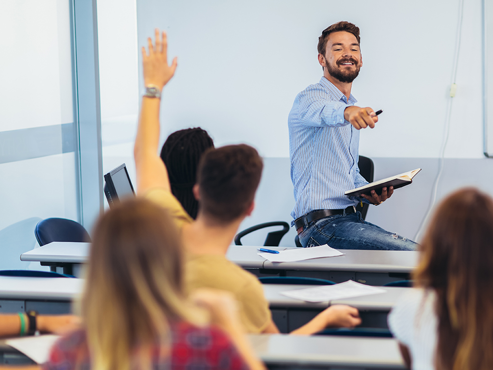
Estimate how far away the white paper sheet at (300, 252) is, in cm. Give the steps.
Edges: (264, 258), (337, 249)
Real size: about 28.0 cm
Apparent size = sqrt((337 - 264)^2 + (258 - 249)^2) = 74 px
Focal length: about 1320 px
Distance from the camera = focal length * real size / apparent size = 1320 * 28.0 / 74 = 499.5 cm
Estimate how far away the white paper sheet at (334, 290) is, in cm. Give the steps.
Edges: (281, 293), (385, 290)
Real size: about 35.8 cm
Apparent size = sqrt((385 - 281)^2 + (293 - 290)^2) = 104 px
Distance from the camera = focal length * real size / apparent size = 1320 * 35.8 / 104 = 454.4 cm
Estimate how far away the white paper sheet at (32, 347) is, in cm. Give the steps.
Edges: (5, 342), (60, 336)
Real size: about 17.1 cm
Apparent size = sqrt((60 - 5)^2 + (342 - 336)^2) = 55 px
Distance from the camera = focal length * real size / apparent size = 1320 * 17.1 / 55 = 410.4 cm
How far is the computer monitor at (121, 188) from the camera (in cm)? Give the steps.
Edges: (124, 163), (111, 207)
Real size: about 17.8 cm
Apparent size = sqrt((124 - 111)^2 + (207 - 163)^2) = 46 px
Distance from the camera = focal length * real size / apparent size = 1320 * 17.8 / 46 = 510.8 cm
